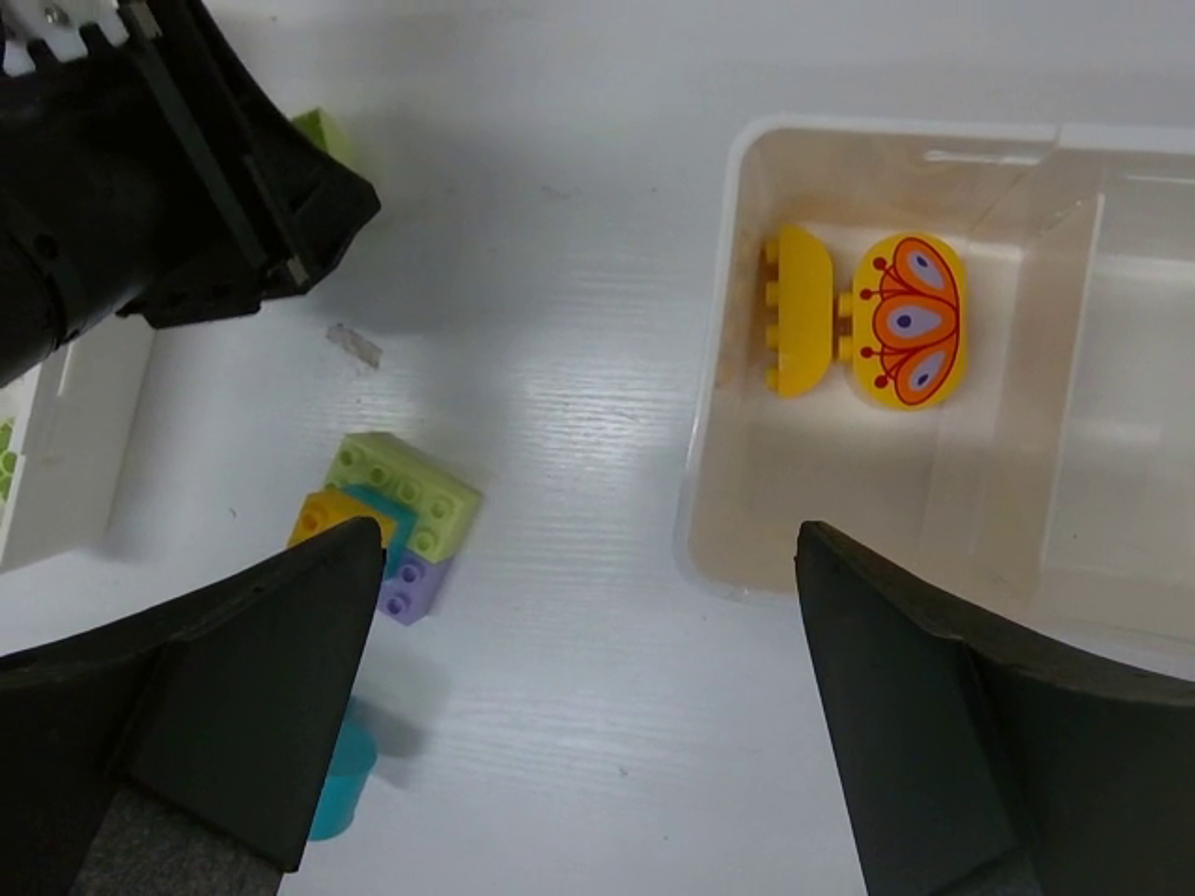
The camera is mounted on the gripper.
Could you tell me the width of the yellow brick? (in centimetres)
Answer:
About 2.4 centimetres
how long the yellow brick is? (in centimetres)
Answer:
About 6.0 centimetres
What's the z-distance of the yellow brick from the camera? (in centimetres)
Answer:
About 26.6 centimetres
